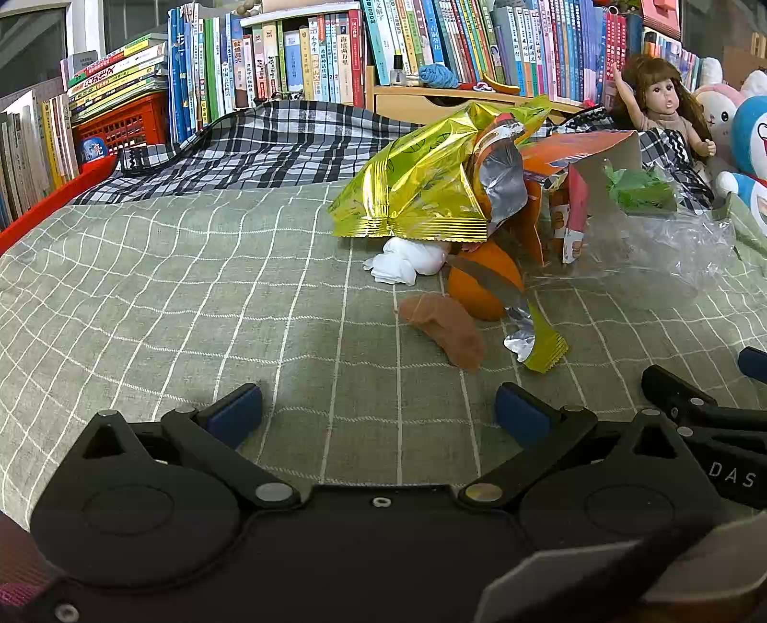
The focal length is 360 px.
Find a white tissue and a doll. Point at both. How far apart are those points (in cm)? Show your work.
White tissue: at (403, 258), depth ≈ 21.5 cm
Doll: at (659, 102), depth ≈ 37.6 cm
Offset in the image plane ≈ 52.6 cm
Depth offset = 37.6 − 21.5 = 16.1 cm
Distance = √(offset in the image plane² + depth offset²) = √(52.6² + 16.1²) = 55.0 cm
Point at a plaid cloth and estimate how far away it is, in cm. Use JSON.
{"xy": [142, 308], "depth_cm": 20.1}
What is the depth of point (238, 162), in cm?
44.6
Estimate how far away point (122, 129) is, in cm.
47.6
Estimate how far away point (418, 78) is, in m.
0.53
